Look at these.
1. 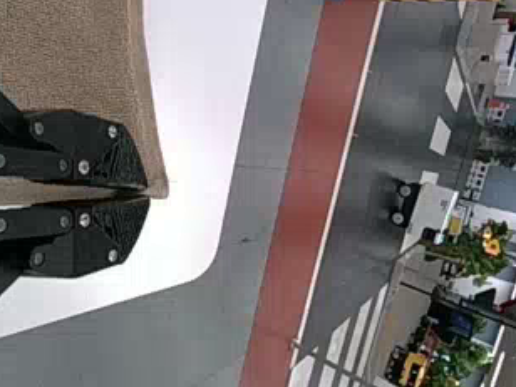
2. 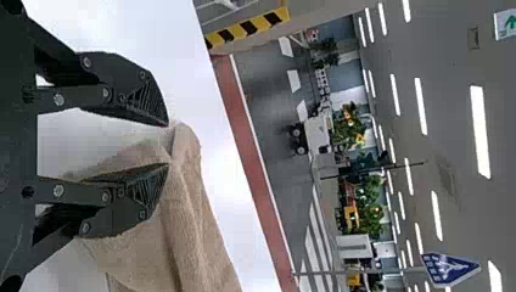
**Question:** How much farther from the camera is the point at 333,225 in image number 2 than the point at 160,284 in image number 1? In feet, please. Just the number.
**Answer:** 26.2

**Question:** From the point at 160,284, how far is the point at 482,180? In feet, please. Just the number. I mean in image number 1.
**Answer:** 49.8

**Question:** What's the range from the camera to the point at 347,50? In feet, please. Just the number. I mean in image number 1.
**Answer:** 8.1

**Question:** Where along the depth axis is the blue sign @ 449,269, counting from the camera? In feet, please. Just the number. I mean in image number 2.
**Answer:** 9.0

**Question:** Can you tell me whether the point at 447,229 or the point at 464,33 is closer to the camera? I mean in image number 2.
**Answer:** point at 464,33

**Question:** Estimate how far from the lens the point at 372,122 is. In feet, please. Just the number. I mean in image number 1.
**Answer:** 10.8

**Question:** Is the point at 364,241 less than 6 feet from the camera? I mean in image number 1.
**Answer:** No.

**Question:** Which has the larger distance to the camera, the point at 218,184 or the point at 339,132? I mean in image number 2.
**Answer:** point at 339,132

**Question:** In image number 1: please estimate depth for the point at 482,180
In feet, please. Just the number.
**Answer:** 42.7

